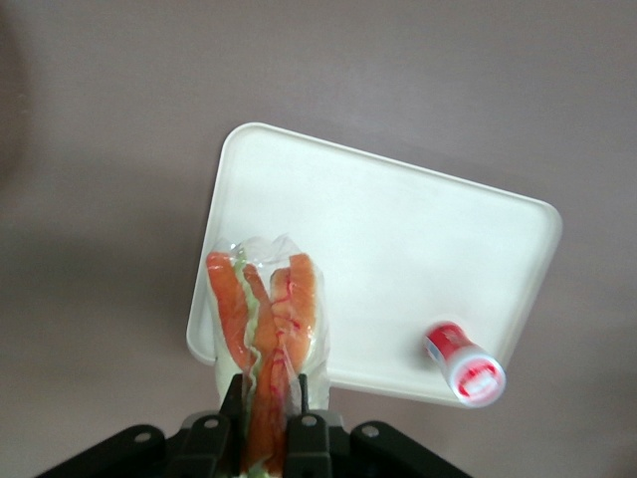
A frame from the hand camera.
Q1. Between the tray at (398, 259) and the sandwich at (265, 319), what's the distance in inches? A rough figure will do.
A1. 11

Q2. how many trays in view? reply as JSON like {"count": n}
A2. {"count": 1}

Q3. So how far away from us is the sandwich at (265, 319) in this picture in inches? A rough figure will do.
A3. 6

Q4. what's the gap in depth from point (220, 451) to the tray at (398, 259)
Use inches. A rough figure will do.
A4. 13

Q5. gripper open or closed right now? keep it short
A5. partly open, around the wrapped food

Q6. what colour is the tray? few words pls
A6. white

